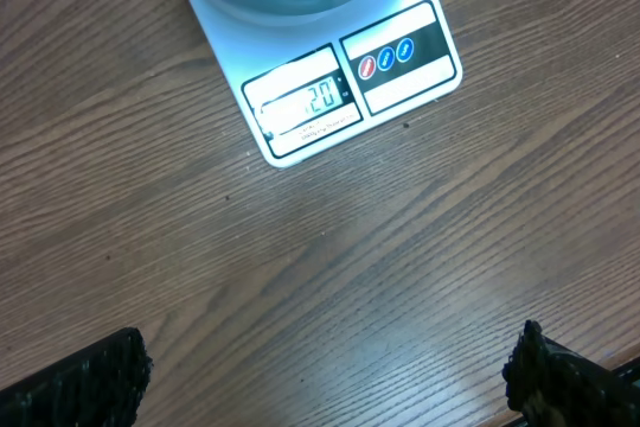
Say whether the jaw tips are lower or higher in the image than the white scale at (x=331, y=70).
Lower
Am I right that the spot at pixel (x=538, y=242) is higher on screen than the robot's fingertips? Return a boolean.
True
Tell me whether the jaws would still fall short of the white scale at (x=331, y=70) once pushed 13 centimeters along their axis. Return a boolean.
True
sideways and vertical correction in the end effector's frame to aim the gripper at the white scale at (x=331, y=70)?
Left: 0.3 centimeters and up: 4.5 centimeters
